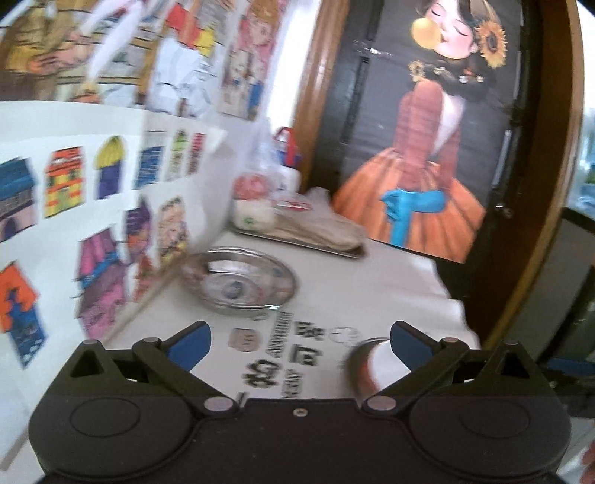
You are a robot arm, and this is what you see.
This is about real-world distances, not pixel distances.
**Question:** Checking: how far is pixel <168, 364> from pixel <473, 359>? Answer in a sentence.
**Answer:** It's about 100 mm.

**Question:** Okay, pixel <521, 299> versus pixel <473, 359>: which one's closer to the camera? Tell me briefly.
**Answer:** Going with pixel <473, 359>.

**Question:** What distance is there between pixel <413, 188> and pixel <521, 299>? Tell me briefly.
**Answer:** Approximately 606 mm.

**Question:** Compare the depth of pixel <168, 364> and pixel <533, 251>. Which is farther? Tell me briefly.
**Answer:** Looks like pixel <533, 251>.

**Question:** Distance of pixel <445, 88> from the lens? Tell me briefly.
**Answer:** Estimated at 769 mm.

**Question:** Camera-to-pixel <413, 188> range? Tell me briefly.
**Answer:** 939 mm or so.

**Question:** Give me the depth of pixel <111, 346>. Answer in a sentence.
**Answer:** It's roughly 235 mm from the lens.

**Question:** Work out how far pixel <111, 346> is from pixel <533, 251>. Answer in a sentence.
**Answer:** It's about 1174 mm.

